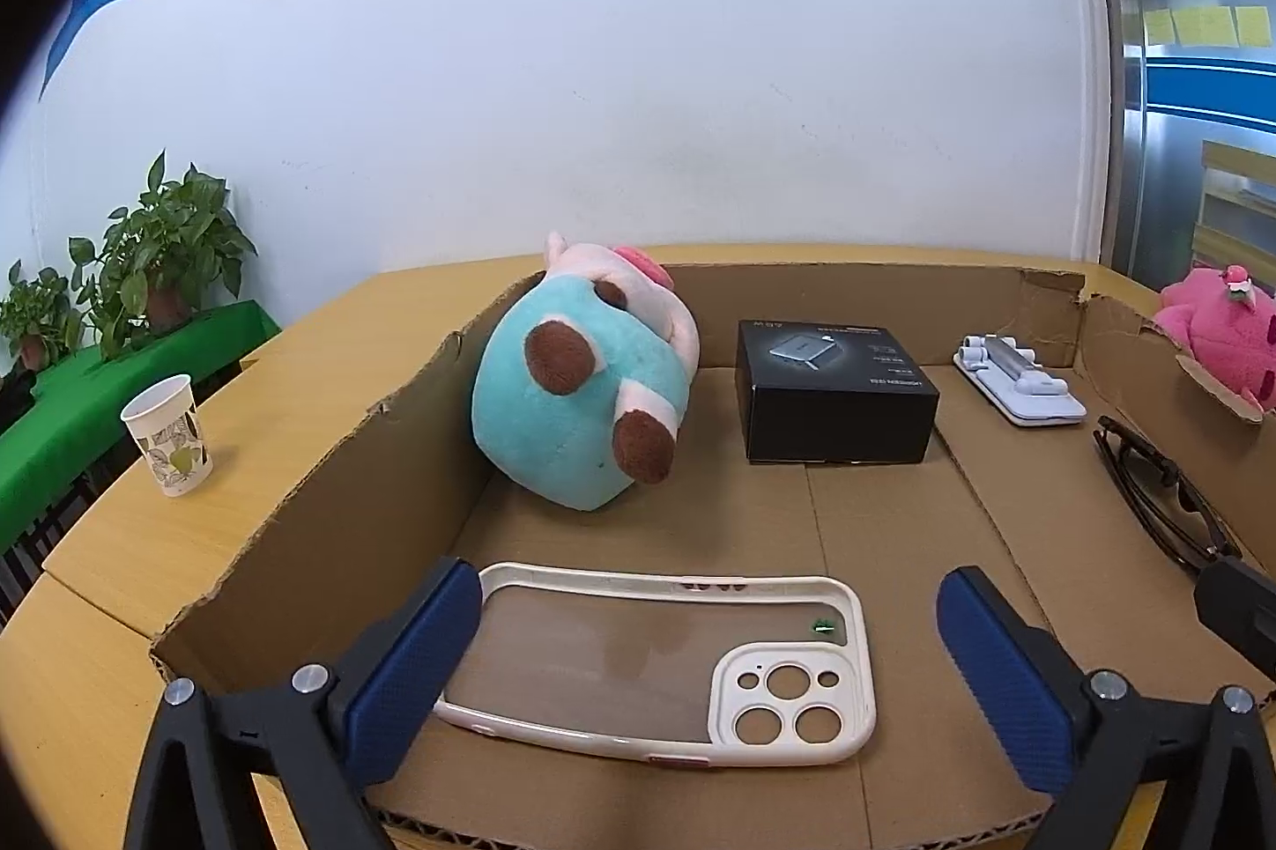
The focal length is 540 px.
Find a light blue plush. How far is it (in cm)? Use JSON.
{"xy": [549, 444], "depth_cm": 21.0}
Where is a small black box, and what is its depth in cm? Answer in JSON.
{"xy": [818, 392], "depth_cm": 26.3}
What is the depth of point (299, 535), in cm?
12.8
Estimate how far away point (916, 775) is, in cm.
12.8
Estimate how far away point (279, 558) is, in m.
0.118
